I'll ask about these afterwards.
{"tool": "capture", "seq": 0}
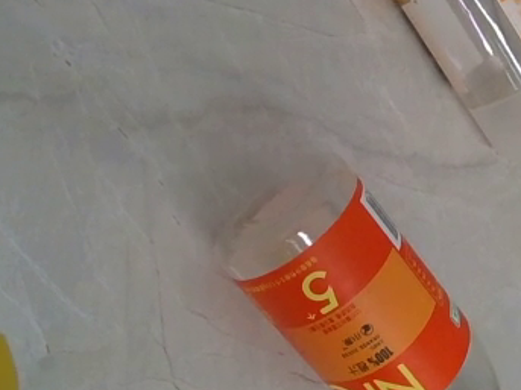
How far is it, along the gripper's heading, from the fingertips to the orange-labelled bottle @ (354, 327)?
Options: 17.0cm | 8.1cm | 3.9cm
8.1cm
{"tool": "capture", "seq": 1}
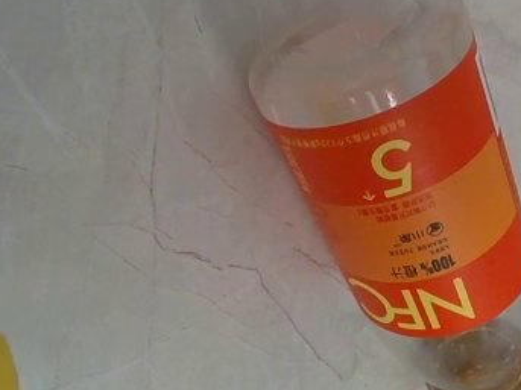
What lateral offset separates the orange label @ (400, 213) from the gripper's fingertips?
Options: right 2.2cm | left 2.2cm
right 2.2cm
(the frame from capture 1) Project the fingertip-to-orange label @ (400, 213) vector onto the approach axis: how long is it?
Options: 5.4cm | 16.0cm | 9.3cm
5.4cm
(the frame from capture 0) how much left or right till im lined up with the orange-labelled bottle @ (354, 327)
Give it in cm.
Right 1.5cm.
